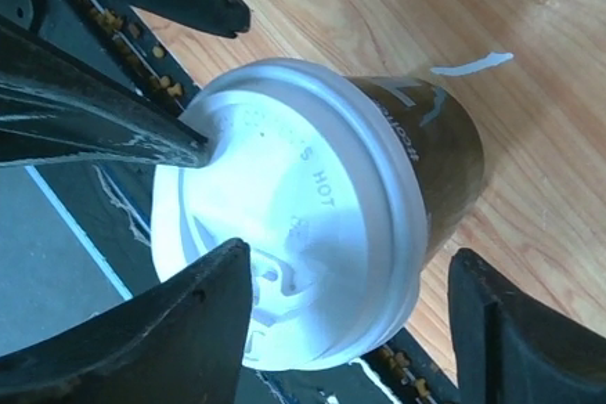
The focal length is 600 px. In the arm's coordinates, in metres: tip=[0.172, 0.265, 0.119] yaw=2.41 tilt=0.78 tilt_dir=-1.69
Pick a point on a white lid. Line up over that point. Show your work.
White lid: at (306, 186)
Going straight down, the gripper lands at: (348, 253)
Offset right in the picture ≈ -0.012 m
Offset up in the picture ≈ 0.016 m
Picture right, in the arm's axes = (cos(yaw), sin(yaw)) = (cos(2.41), sin(2.41)) = (-0.744, 0.668)
Picture up, in the arm's axes = (-sin(yaw), cos(yaw)) = (-0.668, -0.744)
Move = offset right × picture right + offset up × picture up = -0.012 × (-0.744, 0.668) + 0.016 × (-0.668, -0.744) = (-0.002, -0.020) m
New position = tip + move = (0.172, 0.265) + (-0.002, -0.020) = (0.170, 0.245) m
Length of the move = √((-0.002)² + (-0.020)²) = 0.02010 m
Lined up to begin with (within 0.02 m)? 0.02010 ≥ 0.02, so no
